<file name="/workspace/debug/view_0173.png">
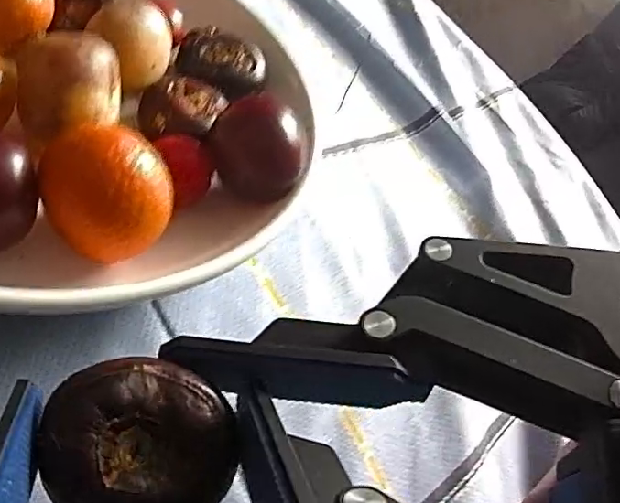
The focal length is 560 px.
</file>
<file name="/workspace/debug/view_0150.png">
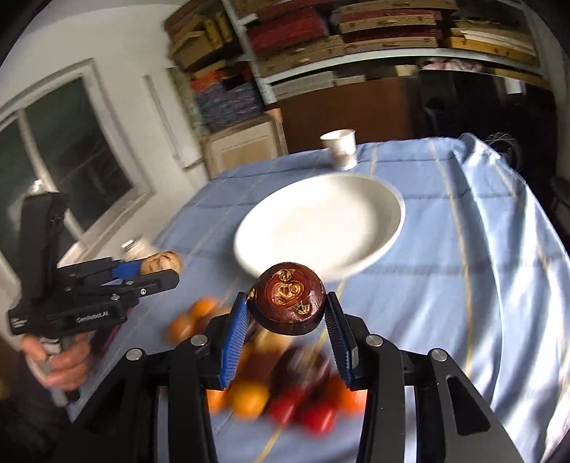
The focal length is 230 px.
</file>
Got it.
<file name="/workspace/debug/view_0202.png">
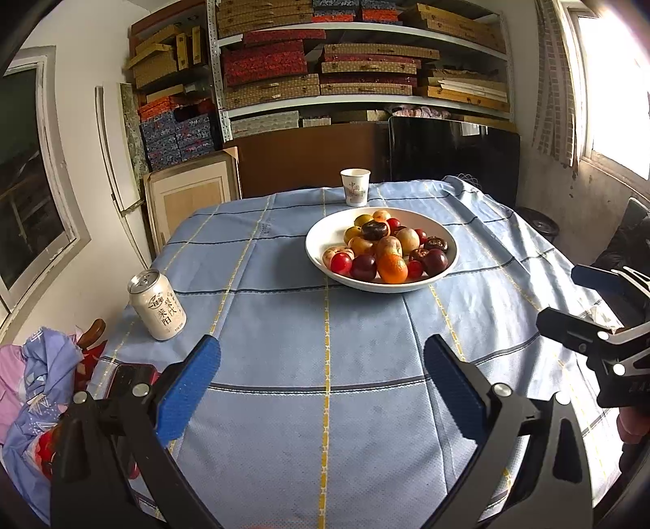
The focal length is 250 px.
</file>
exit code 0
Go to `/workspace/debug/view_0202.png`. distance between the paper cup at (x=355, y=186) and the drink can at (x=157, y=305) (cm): 48.2
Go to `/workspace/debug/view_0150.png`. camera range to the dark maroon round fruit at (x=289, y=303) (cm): 10.7
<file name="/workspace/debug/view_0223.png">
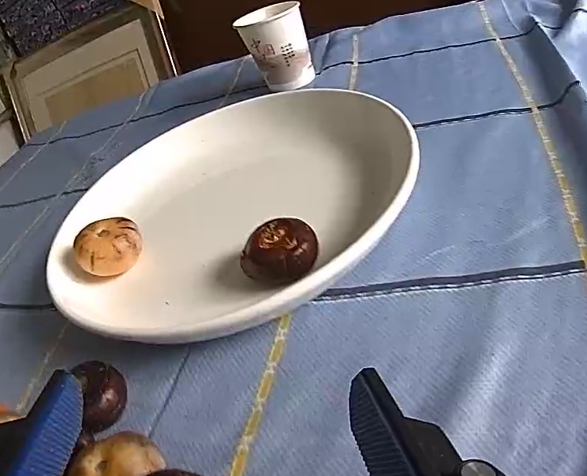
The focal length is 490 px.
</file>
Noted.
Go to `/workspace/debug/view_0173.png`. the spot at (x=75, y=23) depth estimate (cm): 21.7
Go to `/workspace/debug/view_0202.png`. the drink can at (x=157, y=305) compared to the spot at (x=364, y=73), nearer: drink can at (x=157, y=305)
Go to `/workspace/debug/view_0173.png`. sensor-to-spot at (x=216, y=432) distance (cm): 10.9
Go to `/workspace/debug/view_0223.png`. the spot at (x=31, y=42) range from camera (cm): 145.6
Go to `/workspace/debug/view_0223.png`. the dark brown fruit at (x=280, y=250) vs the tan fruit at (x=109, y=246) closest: dark brown fruit
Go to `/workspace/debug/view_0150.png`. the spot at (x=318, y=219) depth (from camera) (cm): 36.8
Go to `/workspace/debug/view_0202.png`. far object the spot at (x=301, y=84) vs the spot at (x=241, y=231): spot at (x=301, y=84)
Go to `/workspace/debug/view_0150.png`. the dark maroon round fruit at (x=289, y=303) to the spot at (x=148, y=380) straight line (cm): 7.4
